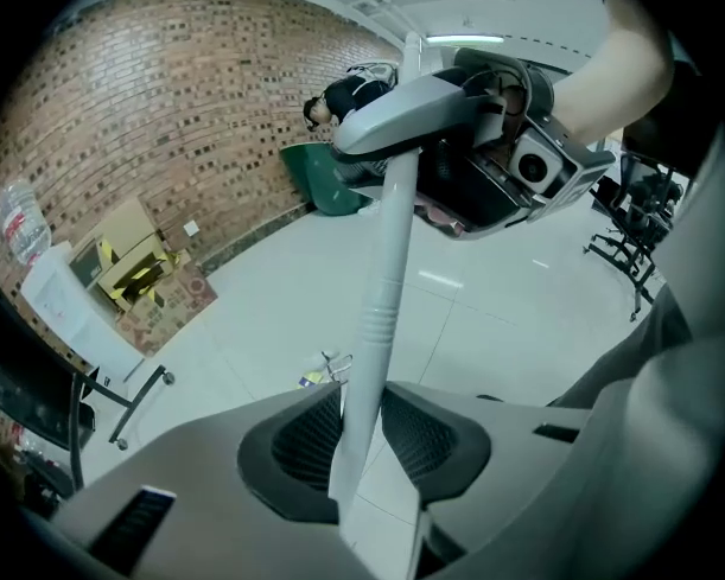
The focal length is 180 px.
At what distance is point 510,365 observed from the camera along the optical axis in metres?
0.531

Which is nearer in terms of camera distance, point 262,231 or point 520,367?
point 520,367

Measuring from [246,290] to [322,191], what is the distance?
3.355 feet

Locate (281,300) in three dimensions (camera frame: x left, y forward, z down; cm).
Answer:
(42.6, 89.6, 5.7)

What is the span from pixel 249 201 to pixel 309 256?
2.657 feet

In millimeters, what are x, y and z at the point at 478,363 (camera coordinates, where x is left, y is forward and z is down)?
(-427, 564, 271)

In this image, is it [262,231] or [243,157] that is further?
[262,231]

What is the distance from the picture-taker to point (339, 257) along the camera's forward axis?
3.691 feet

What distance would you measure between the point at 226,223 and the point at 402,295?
1.458 metres

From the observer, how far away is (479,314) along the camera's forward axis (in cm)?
71.5

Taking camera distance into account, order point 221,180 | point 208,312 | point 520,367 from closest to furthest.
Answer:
point 520,367 → point 208,312 → point 221,180

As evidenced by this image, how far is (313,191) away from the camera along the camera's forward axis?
1.431m

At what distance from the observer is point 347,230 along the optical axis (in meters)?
1.409

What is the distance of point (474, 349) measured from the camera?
1.996 ft

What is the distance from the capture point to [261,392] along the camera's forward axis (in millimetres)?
558

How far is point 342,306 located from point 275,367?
0.387 meters

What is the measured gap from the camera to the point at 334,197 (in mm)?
1465
